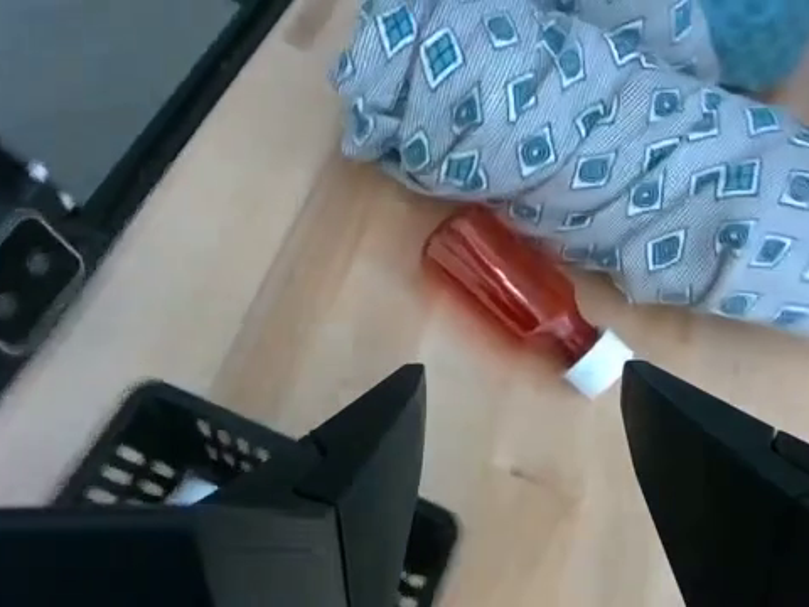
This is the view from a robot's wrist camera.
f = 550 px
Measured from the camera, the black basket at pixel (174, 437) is 17.9 centimetres away.
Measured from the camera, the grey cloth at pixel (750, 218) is 23.1 centimetres away.
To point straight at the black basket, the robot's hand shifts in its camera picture down.
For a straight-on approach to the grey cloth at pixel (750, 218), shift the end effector 10.1 centimetres to the right and 0.8 centimetres up.
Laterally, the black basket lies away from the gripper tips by 11.2 centimetres to the left.
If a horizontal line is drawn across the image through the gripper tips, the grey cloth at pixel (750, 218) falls above it.
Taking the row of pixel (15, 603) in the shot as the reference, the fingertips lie above it.
